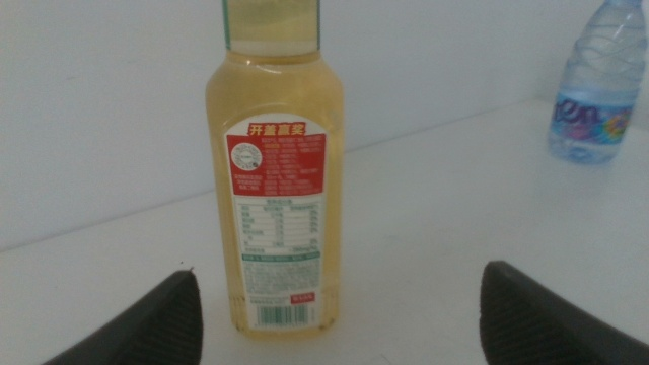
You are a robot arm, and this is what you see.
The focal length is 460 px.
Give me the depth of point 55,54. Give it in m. I'd say 0.301 m.
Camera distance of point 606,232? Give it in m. Close to 0.339 m.
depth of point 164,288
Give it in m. Close to 0.104 m.
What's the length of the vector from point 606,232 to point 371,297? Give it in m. 0.189 m
